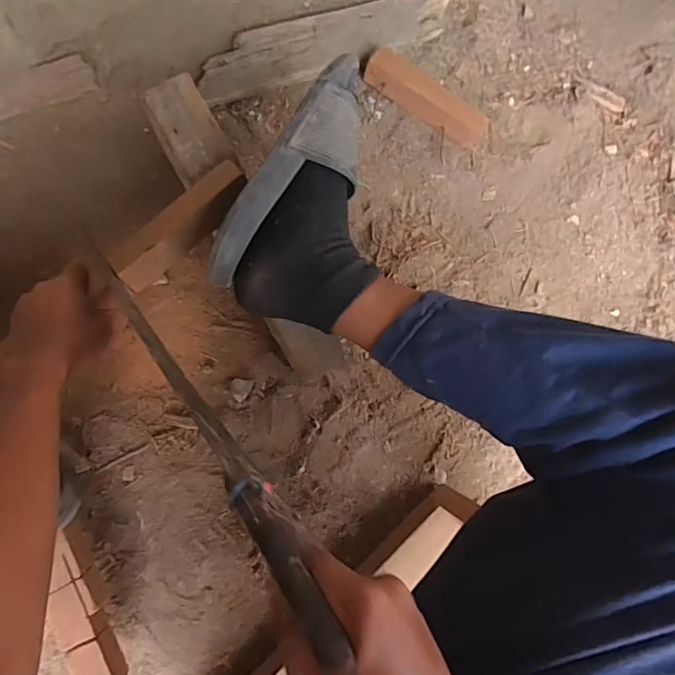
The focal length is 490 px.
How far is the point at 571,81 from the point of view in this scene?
2.327ft

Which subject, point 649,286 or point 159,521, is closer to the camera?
point 159,521

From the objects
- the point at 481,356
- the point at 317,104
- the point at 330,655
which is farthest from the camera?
the point at 317,104

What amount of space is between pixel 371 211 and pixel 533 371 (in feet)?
1.145

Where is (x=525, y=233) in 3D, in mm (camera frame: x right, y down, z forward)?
(262, -145, 686)

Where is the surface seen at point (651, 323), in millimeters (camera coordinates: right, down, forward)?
(435, -19, 687)

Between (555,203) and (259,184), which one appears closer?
(259,184)

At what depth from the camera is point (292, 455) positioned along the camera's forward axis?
603 millimetres

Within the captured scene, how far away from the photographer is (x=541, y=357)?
37.9 cm

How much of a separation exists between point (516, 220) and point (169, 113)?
18.41 inches

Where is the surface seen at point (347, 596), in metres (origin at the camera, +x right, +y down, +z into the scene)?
(0.005, 0.134, 0.255)

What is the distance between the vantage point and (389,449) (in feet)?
2.013

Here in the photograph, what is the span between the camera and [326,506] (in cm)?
59.4

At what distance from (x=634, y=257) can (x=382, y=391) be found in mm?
414

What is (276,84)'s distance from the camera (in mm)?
640

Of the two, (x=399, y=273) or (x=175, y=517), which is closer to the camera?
(x=175, y=517)

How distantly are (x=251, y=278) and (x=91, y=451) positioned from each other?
0.295 m

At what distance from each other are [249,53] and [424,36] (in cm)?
23.9

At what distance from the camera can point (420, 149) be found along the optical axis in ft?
2.185

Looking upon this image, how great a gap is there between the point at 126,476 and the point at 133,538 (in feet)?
0.235

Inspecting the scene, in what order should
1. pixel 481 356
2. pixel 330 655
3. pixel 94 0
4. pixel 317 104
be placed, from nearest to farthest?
pixel 330 655 < pixel 481 356 < pixel 317 104 < pixel 94 0

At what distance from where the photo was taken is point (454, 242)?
665mm

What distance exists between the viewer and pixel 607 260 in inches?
27.32
